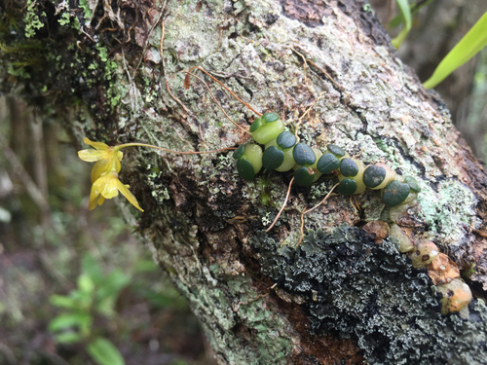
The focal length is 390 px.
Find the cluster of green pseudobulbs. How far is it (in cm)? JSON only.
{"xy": [318, 164], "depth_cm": 12.7}
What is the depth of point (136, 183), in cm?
14.7
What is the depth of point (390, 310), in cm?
11.9
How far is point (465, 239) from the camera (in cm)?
12.8
